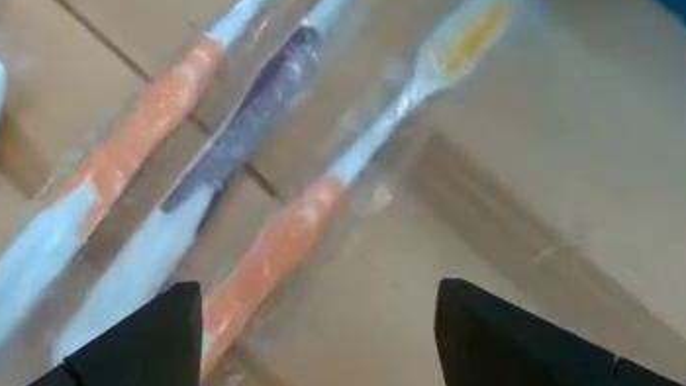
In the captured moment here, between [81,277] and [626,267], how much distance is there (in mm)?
137

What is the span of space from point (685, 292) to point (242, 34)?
13.2 cm

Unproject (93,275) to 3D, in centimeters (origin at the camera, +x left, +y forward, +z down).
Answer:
(6.2, 15.3, 2.0)

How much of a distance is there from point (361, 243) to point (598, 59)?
81 millimetres

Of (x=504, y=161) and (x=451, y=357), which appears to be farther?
(x=504, y=161)

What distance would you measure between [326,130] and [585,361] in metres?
0.10

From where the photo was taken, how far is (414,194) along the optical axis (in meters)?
0.17

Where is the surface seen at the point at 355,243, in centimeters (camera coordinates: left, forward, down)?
(-0.3, 16.4, 1.3)

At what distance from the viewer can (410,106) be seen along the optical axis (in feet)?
0.56

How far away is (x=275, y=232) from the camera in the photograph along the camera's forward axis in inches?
6.37

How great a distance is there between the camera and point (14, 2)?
166 millimetres

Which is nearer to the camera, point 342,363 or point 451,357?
point 451,357

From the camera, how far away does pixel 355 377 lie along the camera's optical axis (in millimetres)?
158

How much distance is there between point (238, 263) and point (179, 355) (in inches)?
2.88

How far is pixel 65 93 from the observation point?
0.534 ft

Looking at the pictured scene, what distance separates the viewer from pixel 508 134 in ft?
0.57

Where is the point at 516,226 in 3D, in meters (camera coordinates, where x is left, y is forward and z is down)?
(-0.044, 0.169, 0.009)

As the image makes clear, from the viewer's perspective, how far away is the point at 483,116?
0.570ft

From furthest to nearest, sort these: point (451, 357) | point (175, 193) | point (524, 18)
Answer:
point (524, 18) → point (175, 193) → point (451, 357)

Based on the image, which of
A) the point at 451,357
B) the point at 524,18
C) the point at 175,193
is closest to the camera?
the point at 451,357

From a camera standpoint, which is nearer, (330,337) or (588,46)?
(330,337)

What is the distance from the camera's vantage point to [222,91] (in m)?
0.17

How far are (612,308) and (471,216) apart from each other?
4.2 cm
